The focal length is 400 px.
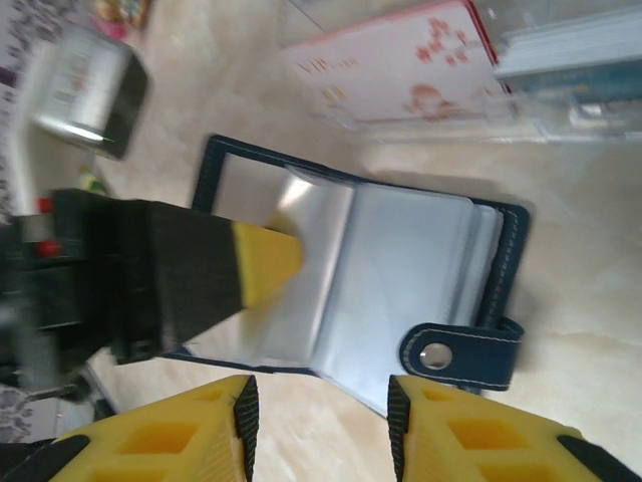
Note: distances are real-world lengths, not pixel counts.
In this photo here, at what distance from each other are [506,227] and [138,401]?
39.8 cm

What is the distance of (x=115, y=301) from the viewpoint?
14.9 cm

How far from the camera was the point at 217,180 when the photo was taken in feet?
0.582

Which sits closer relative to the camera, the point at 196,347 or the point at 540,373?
the point at 540,373

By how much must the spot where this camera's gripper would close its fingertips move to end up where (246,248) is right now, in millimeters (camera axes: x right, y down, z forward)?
(-31, -34, 65)

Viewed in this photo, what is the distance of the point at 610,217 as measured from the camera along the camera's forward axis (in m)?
0.127

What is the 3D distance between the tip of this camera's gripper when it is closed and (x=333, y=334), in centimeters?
9.9

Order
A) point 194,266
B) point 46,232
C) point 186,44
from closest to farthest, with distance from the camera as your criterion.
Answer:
point 46,232, point 194,266, point 186,44

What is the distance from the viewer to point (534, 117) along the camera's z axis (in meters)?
0.145

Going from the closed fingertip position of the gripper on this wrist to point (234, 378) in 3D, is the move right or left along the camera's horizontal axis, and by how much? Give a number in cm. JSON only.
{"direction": "left", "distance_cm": 2.0}

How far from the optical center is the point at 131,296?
151mm

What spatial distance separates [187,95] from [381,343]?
0.297 m

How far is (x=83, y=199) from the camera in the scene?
0.430 ft

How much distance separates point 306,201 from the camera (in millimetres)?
184

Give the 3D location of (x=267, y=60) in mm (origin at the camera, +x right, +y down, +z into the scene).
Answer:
(-37, -127, 270)

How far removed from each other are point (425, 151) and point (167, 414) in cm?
15.0

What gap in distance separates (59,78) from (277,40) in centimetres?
15.8

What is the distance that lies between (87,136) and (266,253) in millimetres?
81

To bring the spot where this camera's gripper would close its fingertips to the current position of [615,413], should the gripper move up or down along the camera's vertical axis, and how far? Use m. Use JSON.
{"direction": "down", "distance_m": 0.018}

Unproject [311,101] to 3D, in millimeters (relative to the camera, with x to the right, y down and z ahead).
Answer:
(-6, -86, 235)

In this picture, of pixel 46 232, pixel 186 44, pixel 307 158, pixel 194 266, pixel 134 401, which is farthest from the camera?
pixel 134 401

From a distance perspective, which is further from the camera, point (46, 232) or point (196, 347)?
point (196, 347)

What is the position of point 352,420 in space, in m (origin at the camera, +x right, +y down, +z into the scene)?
(0.016, 0.089, 0.199)

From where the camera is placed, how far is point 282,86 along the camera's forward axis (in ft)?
0.842

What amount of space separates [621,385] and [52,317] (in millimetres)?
180

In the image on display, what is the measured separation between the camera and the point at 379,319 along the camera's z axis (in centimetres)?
17.7
